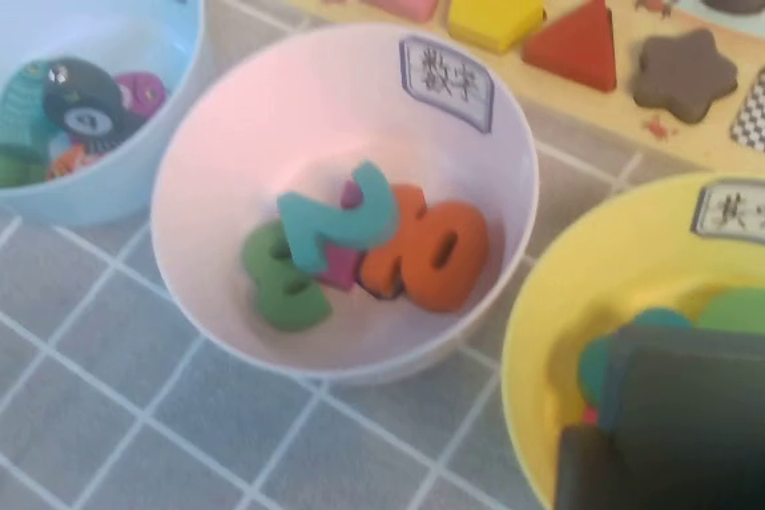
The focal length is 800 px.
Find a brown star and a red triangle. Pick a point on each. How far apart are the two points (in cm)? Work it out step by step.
Brown star: at (684, 73), depth ≈ 28.4 cm
Red triangle: at (575, 47), depth ≈ 29.4 cm
Offset in the image plane ≈ 3.8 cm
Depth offset = 29.4 - 28.4 = 1.0 cm
Straight-line distance = √(offset in the image plane² + depth offset²) = √(3.8² + 1.0²) = 3.9 cm
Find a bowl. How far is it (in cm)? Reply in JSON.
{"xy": [333, 99], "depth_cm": 29.0}
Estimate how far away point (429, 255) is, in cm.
27.0
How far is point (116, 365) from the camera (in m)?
0.289
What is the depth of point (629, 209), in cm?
23.4
